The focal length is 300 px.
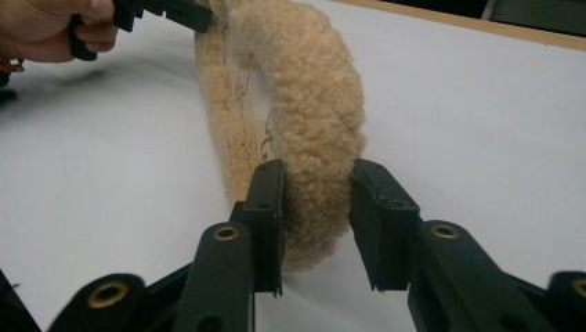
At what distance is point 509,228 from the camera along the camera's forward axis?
0.188 metres

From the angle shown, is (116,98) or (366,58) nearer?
(116,98)

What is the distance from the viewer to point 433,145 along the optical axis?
0.794ft

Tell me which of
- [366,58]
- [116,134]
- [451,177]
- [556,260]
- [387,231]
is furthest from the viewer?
[366,58]

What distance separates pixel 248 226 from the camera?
0.244ft

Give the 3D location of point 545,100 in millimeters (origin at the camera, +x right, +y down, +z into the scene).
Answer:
(240, -62, 283)

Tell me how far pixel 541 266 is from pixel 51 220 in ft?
1.004

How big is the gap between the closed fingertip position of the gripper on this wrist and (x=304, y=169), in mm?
19

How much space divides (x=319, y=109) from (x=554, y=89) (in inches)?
12.91

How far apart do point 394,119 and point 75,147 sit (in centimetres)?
27.5

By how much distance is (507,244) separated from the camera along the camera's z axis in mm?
181

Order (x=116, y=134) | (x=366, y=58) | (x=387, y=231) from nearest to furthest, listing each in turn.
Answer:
(x=387, y=231) < (x=116, y=134) < (x=366, y=58)

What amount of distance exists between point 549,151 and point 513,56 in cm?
16.7

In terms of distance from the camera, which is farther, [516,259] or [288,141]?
[516,259]

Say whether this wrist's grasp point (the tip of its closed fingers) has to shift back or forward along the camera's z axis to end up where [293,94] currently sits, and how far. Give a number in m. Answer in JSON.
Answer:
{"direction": "back", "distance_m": 0.019}

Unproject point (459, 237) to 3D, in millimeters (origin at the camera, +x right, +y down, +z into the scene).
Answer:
(38, 16, 67)

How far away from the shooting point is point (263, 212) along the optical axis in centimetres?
7.4

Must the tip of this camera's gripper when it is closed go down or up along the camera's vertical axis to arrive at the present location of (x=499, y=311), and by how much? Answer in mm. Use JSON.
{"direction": "down", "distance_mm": 17}

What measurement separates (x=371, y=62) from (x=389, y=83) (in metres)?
0.044

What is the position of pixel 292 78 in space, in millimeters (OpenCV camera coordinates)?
(0, -27, 93)

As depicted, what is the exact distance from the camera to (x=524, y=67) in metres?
0.326

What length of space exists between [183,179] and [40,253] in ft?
0.310

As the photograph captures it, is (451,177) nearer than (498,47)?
Yes

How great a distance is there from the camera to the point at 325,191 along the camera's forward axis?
0.097 meters

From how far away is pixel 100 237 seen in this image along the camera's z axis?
0.625ft

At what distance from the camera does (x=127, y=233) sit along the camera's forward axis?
192 mm

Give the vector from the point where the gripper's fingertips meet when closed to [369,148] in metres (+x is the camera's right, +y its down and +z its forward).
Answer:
(0.053, -0.020, 0.130)
